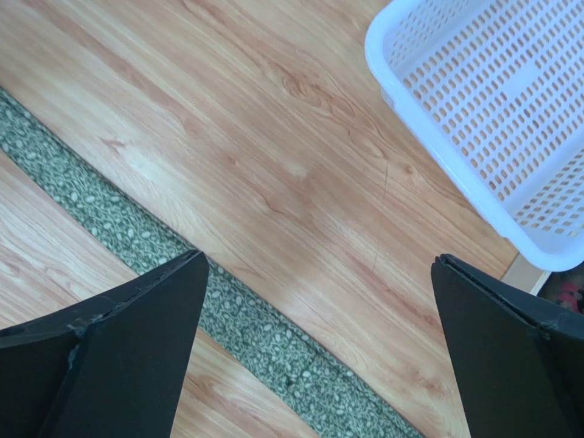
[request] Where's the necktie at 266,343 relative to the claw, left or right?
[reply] Left for the necktie at 266,343.
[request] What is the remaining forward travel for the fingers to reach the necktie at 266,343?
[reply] It's 67mm.
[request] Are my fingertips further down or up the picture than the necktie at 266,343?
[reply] The fingertips are further up in the picture.
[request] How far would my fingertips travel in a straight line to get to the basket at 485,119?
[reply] The gap is 351mm.
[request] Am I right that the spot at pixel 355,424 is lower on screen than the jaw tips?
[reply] Yes.
